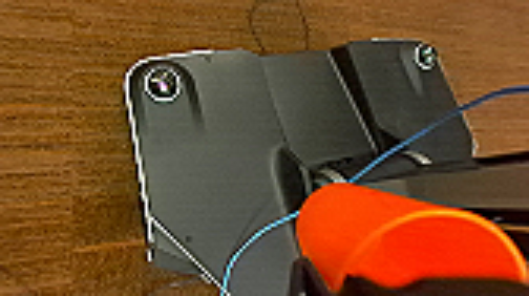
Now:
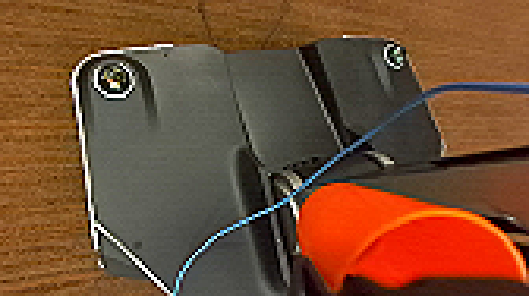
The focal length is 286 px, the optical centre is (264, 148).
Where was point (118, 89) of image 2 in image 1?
[167, 93]
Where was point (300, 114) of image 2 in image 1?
[333, 115]
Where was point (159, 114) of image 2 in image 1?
[203, 116]
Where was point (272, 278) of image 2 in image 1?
hidden
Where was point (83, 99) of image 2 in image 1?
[136, 102]
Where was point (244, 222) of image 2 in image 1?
[286, 218]
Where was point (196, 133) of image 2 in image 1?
[238, 134]
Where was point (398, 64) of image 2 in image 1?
[428, 64]
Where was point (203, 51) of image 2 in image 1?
[240, 56]
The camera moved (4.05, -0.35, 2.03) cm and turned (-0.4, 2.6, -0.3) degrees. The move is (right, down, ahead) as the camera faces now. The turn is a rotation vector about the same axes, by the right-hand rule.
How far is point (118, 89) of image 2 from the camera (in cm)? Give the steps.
Same point in image 1: (167, 93)
Lens distortion: small
Without the rotation = (167, 93) rotated by (0.4, -2.6, 0.3) degrees = (152, 89)
Parallax in x = 152 - 118 = 34 px
Pixels from centre = 152 - 264 = -112 px
Depth = (focal length * move right - pixels from centre * move ahead) / parallax = (286 * 4.05 - (-112) * 2.03) / 34 = (1158.3 - (-227.36)) / 34 = 1385.66 / 34 = 40.8 cm
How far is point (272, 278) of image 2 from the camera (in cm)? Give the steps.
Same point in image 1: hidden, so can't triangulate
Depth ~ 38.0 cm
